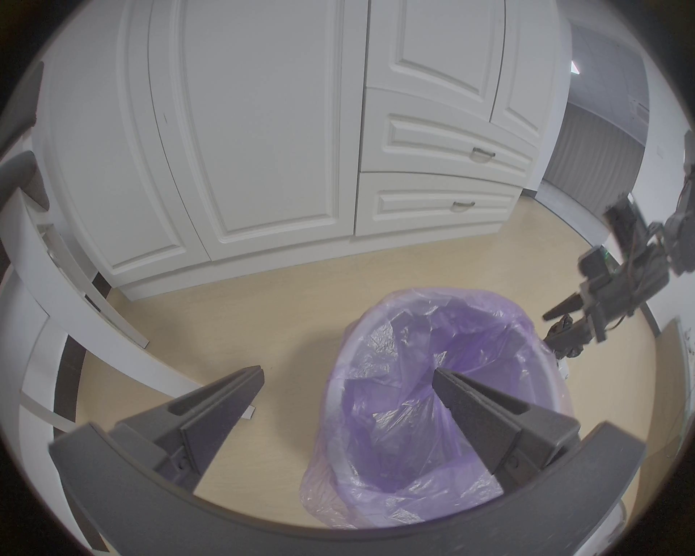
**Is pixel (230,198) set back farther from the camera than pixel (266,245)?**
no

**what depth is pixel (502,355) at
No need to be exact.**
16 centimeters

**Next, the distance between pixel (344,212) and pixel (266,245). No need to be exact.**
22 centimeters

